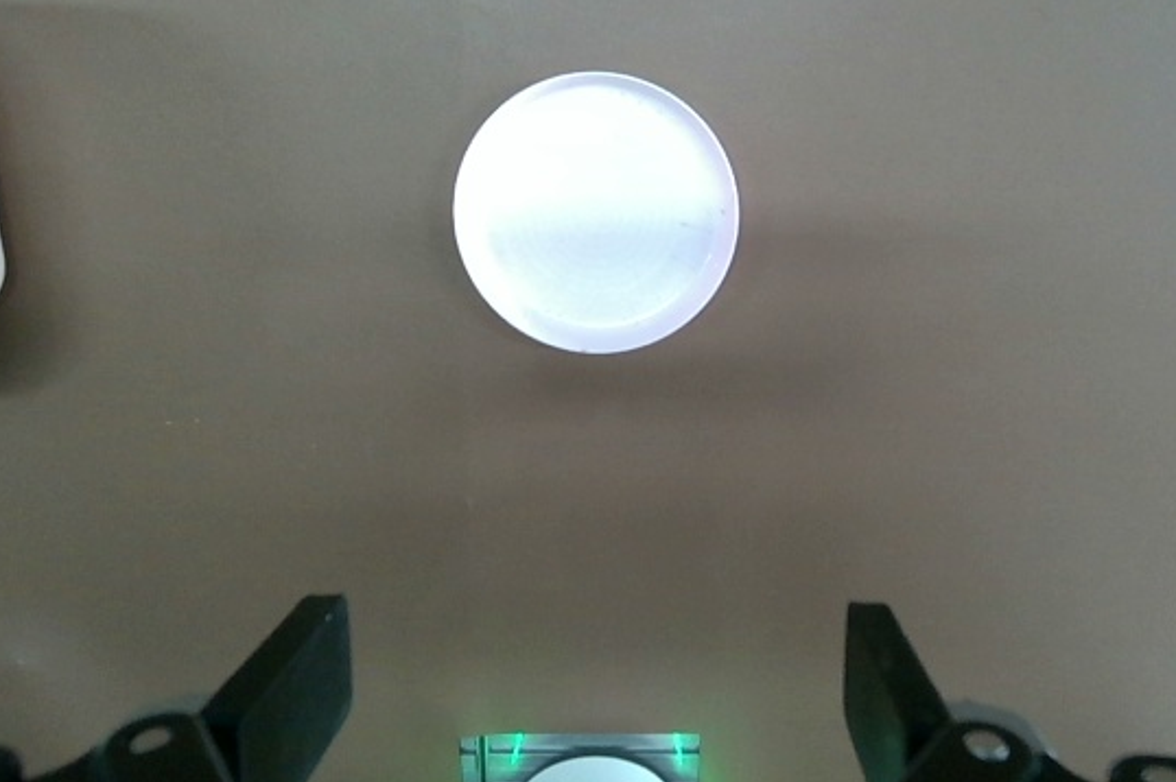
the white disc near (595,210) width (centimeters): 18.4
